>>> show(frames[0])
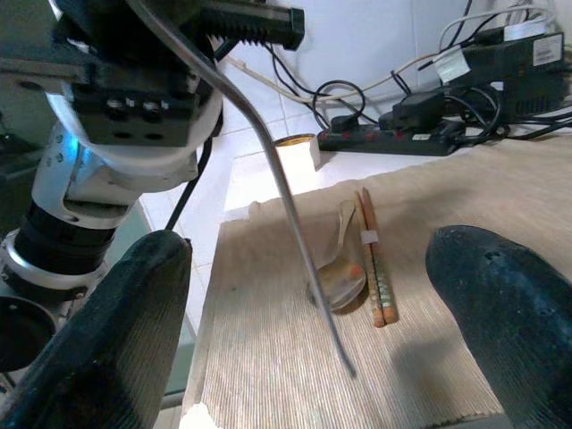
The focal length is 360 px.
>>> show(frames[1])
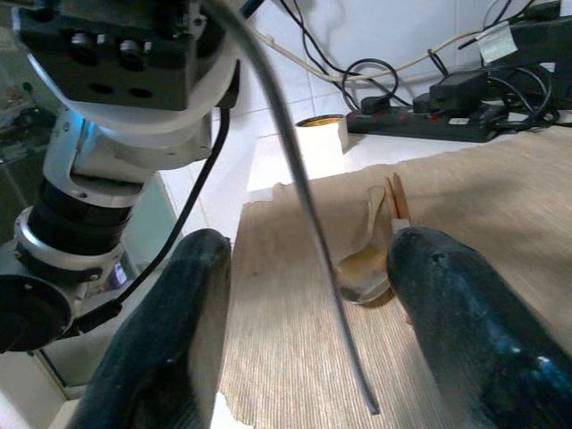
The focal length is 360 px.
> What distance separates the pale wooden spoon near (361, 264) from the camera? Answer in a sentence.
The camera is 258 millimeters from the pale wooden spoon near (361, 264).
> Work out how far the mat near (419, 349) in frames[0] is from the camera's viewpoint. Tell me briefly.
Looks like 195 millimeters.
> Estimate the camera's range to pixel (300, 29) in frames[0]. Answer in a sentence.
It's about 138 millimeters away.
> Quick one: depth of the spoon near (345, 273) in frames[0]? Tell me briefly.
Roughly 273 millimeters.
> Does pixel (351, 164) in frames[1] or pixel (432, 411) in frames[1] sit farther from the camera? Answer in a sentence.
It would be pixel (351, 164) in frames[1].
